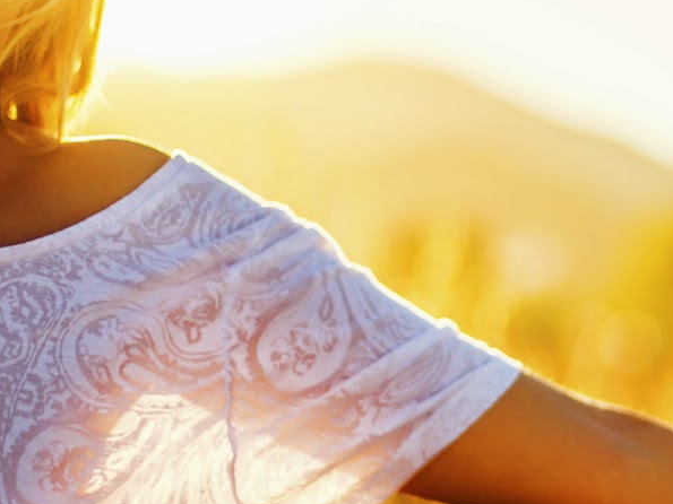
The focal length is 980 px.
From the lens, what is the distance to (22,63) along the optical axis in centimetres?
163

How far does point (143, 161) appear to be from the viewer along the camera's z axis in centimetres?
136

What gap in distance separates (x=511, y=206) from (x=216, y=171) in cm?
7756

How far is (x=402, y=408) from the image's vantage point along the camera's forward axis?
1.20 metres

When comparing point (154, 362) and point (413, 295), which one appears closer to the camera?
point (154, 362)

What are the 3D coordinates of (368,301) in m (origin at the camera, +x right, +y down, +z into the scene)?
(0.04, 0.06, 1.24)

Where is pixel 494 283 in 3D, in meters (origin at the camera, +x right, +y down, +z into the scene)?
(0.54, 0.11, 3.32)

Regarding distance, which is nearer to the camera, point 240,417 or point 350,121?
point 240,417

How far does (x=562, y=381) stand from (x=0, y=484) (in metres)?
3.06

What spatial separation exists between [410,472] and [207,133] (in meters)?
2.19

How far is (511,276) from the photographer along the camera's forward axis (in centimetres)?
335

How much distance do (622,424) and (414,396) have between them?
0.26 m

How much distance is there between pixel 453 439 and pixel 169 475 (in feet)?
1.11

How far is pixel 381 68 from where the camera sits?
7237cm

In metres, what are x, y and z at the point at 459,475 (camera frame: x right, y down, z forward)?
(0.16, 0.28, 1.23)

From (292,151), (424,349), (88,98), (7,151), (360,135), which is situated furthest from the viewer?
(360,135)

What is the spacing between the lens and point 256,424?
1247 millimetres

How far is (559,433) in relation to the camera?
119 centimetres

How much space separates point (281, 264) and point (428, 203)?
3.41m

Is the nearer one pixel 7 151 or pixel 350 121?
pixel 7 151

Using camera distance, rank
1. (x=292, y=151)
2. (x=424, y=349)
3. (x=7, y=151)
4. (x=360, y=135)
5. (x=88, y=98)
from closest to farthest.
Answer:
(x=424, y=349) < (x=7, y=151) < (x=88, y=98) < (x=292, y=151) < (x=360, y=135)

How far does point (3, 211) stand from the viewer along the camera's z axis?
1310 millimetres

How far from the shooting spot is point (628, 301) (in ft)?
110
